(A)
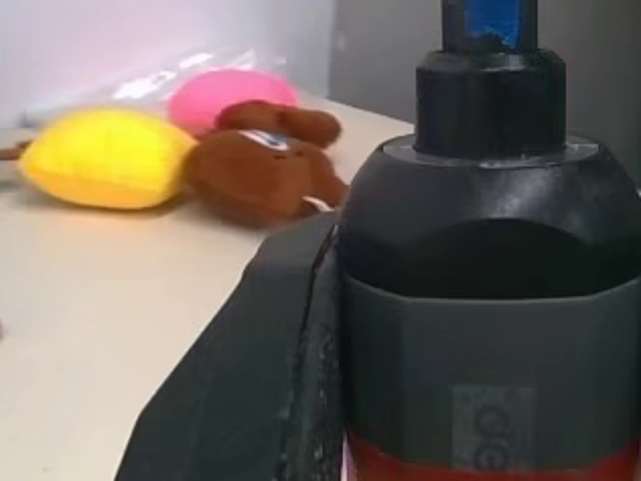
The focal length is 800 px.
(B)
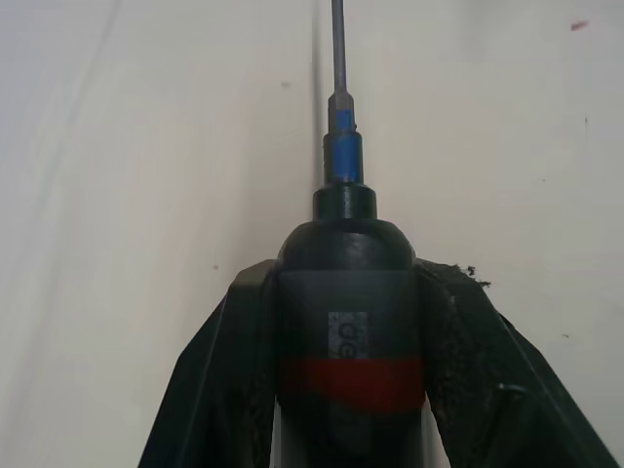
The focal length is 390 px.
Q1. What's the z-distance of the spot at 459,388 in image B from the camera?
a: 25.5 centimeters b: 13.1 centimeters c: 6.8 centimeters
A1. c

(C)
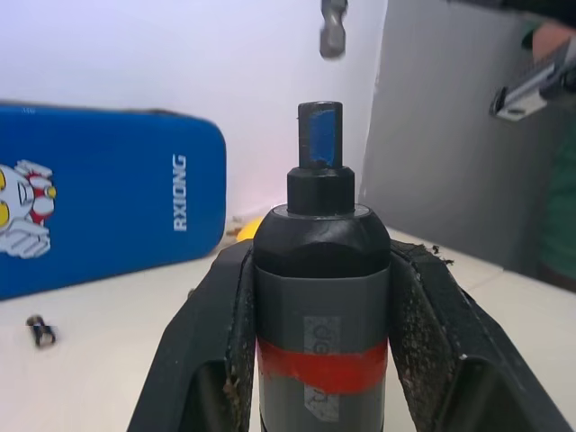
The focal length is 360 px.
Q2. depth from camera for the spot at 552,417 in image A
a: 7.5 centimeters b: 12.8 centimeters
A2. a

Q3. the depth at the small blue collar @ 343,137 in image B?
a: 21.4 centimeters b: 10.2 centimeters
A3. b

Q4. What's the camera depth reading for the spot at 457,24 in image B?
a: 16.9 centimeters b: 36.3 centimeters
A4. a

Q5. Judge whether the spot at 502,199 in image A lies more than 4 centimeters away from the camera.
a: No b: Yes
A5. b

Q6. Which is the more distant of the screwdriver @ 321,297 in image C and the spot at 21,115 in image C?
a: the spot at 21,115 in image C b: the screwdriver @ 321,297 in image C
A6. a

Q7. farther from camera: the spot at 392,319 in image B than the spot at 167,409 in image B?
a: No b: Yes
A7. b

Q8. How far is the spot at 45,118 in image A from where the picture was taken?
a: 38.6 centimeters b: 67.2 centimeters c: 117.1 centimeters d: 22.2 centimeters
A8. b

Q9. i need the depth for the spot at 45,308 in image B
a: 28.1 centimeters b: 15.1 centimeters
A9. b

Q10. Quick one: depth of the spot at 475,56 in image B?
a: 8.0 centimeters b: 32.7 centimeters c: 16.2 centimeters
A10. c

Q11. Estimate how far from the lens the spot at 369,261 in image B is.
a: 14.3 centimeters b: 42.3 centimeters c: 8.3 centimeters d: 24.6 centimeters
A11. c

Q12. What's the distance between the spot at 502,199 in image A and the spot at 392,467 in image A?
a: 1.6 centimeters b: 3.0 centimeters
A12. b

